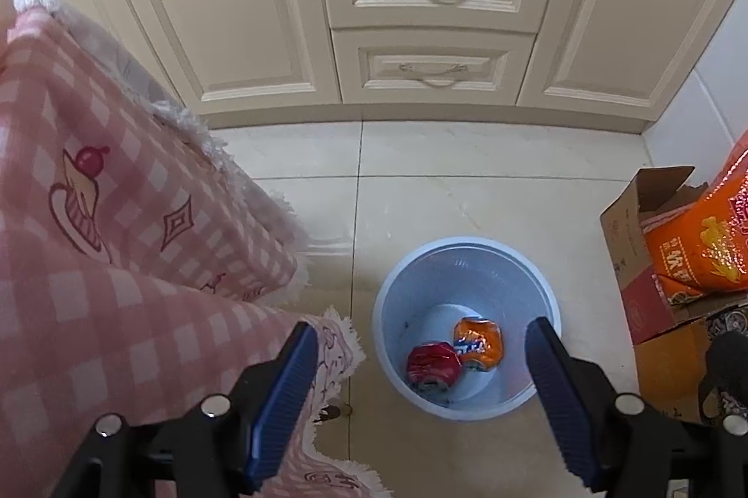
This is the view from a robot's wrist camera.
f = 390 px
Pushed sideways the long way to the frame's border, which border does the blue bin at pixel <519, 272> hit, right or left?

left

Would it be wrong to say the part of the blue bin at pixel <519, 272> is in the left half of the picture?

yes

